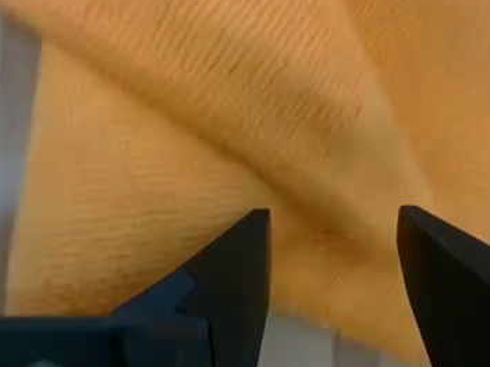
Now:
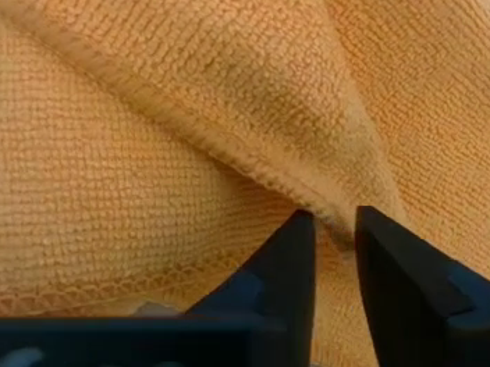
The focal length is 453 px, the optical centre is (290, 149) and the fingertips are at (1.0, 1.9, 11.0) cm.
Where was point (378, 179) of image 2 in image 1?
[402, 164]
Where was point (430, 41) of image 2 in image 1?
[449, 27]
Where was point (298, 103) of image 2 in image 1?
[320, 97]
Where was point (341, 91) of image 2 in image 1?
[361, 81]
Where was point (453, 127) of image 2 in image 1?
[474, 109]
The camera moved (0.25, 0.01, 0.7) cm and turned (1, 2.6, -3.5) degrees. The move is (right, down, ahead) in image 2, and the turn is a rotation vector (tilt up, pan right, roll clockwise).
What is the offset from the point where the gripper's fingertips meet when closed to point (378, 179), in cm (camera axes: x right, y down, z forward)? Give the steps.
In image 1: (402, 164)
Lens distortion: small
With the camera's turn undone = (402, 164) rotated by (-1, -2.6, 3.5) degrees = (379, 178)
Shift in x = 379 - 378 = 1 px, too small to triangulate
Depth by eye ≈ 11.6 cm
Right of the camera = (x - centre x) · depth / focal length = (378 - 290) · 11.6 / 453 = 2.3 cm
Down from the camera = (y - centre y) · depth / focal length = (179 - 149) · 11.6 / 453 = 0.8 cm
Offset = (right, down, depth) - fingertips = (2.3, 0.8, 11.6) - (1.0, 1.9, 11.0) = (1.3, -1.1, 0.6) cm
If I closed now, would that point be between the fingertips? maybe
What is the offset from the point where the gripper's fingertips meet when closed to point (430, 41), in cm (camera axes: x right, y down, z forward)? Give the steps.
In image 1: (449, 27)
Lens distortion: small
With the camera's turn undone = (449, 27) rotated by (-1, -2.6, 3.5) degrees = (432, 46)
Shift in y = 46 - 41 = 5 px, too small to triangulate
Depth by eye ≈ 12.3 cm
Right of the camera = (x - centre x) · depth / focal length = (430 - 290) · 12.3 / 453 = 3.8 cm
Down from the camera = (y - centre y) · depth / focal length = (41 - 149) · 12.3 / 453 = -2.9 cm
Offset = (right, down, depth) - fingertips = (3.8, -2.9, 12.3) - (1.0, 1.9, 11.0) = (2.8, -4.8, 1.3) cm
If I closed now, would that point be between the fingertips? no
